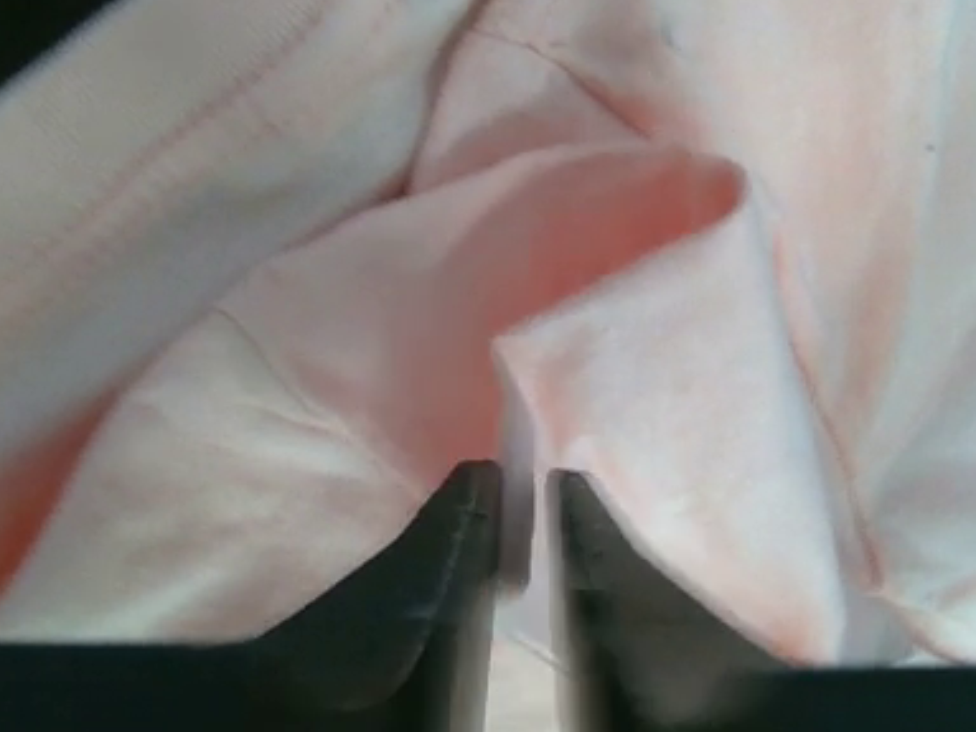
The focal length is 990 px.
Prompt: Along the gripper's pointing direction, how far is the fingertip plane from the pink cloth located at (560,120)? Roughly is fine. Don't use digits.
Response: six centimetres

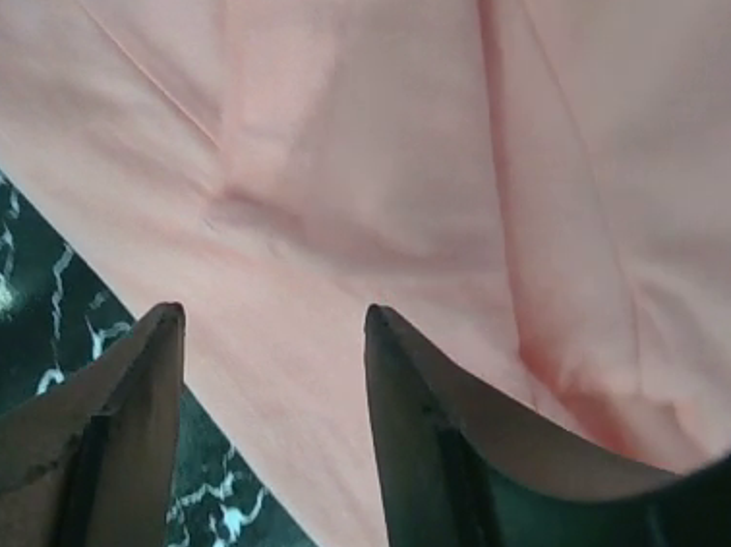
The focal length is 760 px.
Prompt: Along the gripper's pointing direction, how far is the fingertip plane from the pink cloth located at (497,45)? Roughly is fine. Don't use digits.
Response: six centimetres

